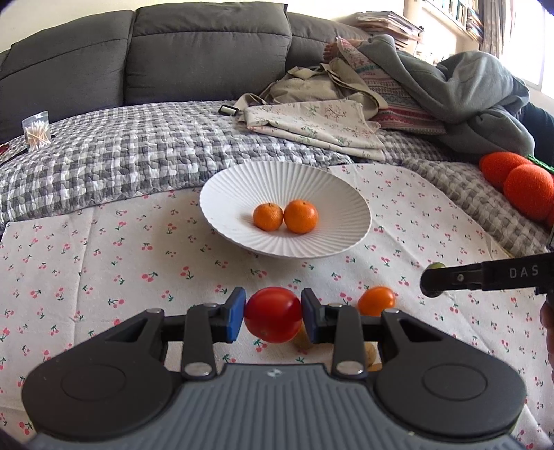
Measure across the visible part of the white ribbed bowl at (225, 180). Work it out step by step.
Real size ~ 20.6 cm
Opposite edges: (200, 206), (370, 212)
Apparent size = sqrt((370 - 200)**2 + (212 - 206)**2) = 170 px
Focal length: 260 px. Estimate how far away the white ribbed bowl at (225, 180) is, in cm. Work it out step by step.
Distance from the camera = focal length * real size / apparent size = 260 * 20.6 / 170 = 31.5 cm
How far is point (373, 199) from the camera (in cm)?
41.6
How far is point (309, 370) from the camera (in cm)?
6.1
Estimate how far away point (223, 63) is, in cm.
71.0
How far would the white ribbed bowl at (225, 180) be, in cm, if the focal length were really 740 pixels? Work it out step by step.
Distance from the camera = focal length * real size / apparent size = 740 * 20.6 / 170 = 89.7 cm
